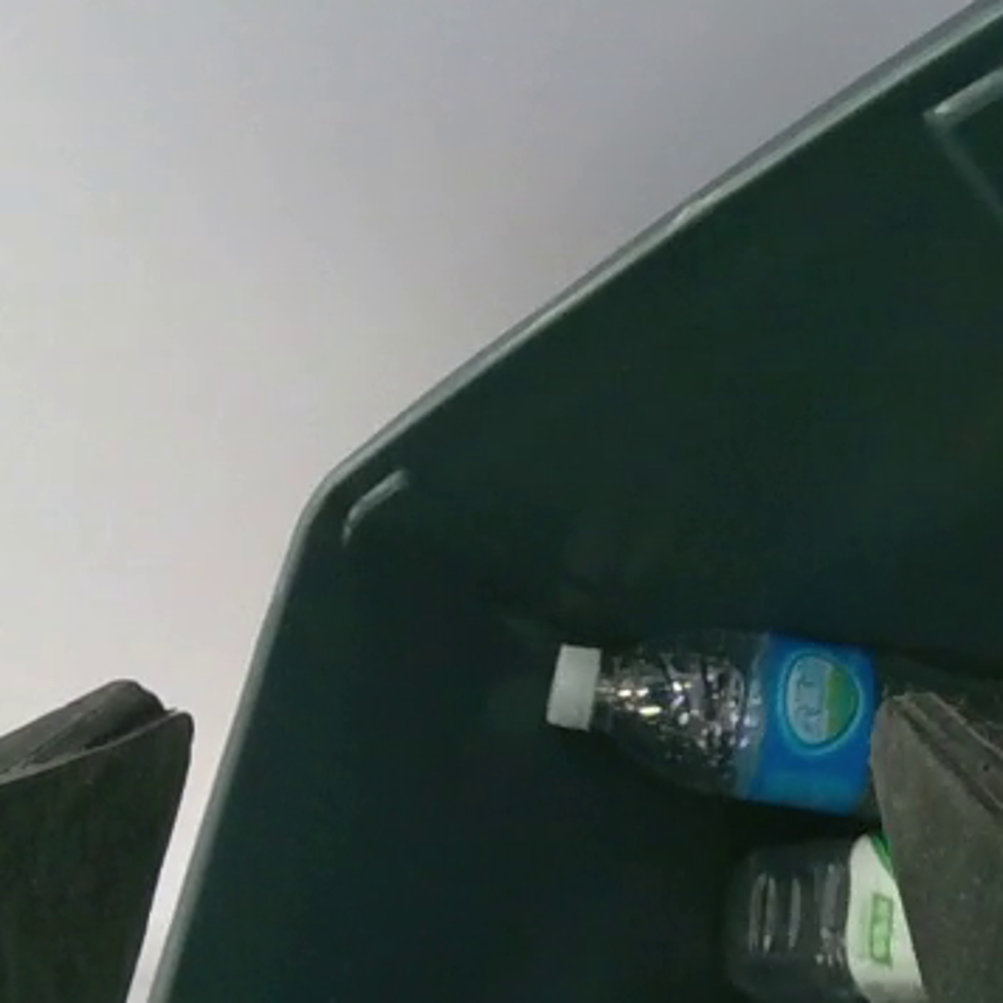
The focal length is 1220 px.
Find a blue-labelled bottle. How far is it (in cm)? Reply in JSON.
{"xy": [742, 708], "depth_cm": 46.0}
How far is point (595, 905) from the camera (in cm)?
45.8
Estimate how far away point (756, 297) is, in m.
0.352
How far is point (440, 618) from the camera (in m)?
0.467
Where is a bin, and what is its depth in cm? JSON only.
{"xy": [900, 418], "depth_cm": 38.1}
